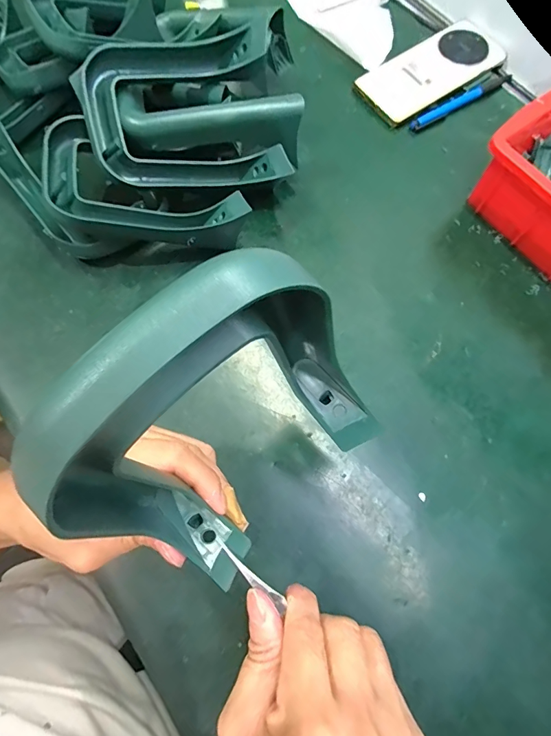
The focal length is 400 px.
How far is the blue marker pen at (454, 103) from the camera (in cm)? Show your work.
Opposite edges: (410, 130), (508, 74)
Real size across the line of sight ~ 12.3 cm
Size in pixels = sqrt((508 - 410)**2 + (130 - 74)**2) = 113 px
Depth = focal length * real size / size in pixels = 400 * 12.3 / 113 = 43.5 cm
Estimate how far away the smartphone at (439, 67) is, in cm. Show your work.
Opposite edges: (372, 107), (491, 39)
Real size across the line of sight ~ 15.2 cm
Size in pixels = sqrt((491 - 372)**2 + (107 - 39)**2) = 137 px
Depth = focal length * real size / size in pixels = 400 * 15.2 / 137 = 44.4 cm
